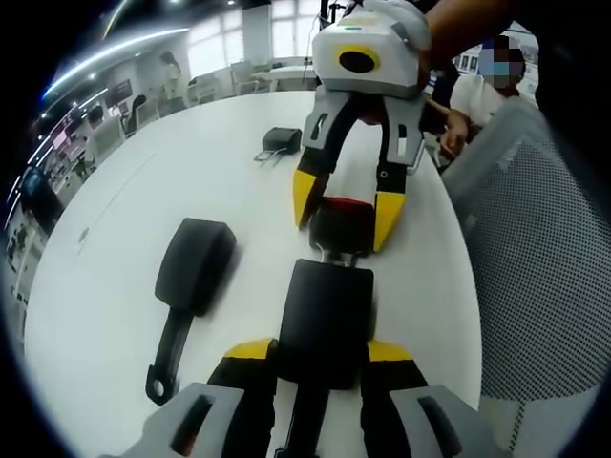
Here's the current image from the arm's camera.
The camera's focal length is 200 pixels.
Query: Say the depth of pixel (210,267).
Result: 13.4cm.
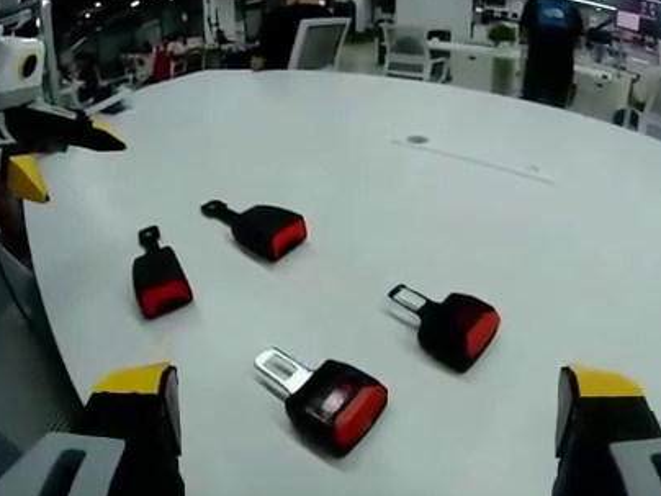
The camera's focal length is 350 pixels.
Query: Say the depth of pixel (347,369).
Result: 20.5cm.
